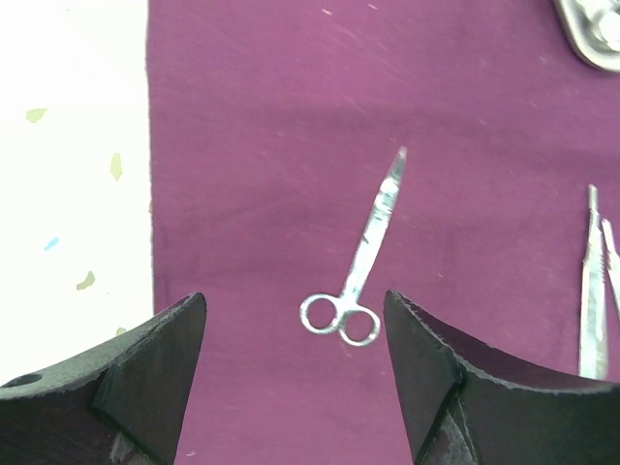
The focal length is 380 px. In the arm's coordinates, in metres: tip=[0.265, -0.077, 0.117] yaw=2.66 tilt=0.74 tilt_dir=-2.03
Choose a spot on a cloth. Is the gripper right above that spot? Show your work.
Cloth: pixel (287, 102)
Going straight down, the gripper lands at: (304, 256)
Gap right in the picture ≈ -0.012 m
Gap up in the picture ≈ 0.100 m
Picture right, in the arm's axes = (cos(yaw), sin(yaw)) = (cos(2.66), sin(2.66)) = (-0.886, 0.463)
Picture up, in the arm's axes = (-sin(yaw), cos(yaw)) = (-0.463, -0.886)
Move = gap right · picture right + gap up · picture up = -0.012 · (-0.886, 0.463) + 0.100 · (-0.463, -0.886) = (-0.036, -0.094) m
Goal = tip + move = (0.265, -0.077) + (-0.036, -0.094) = (0.229, -0.171) m
Distance to move = √((-0.036)² + (-0.094)²) = 0.101 m
Lined up (within 0.02 m)? 0.101 ≥ 0.02, so no
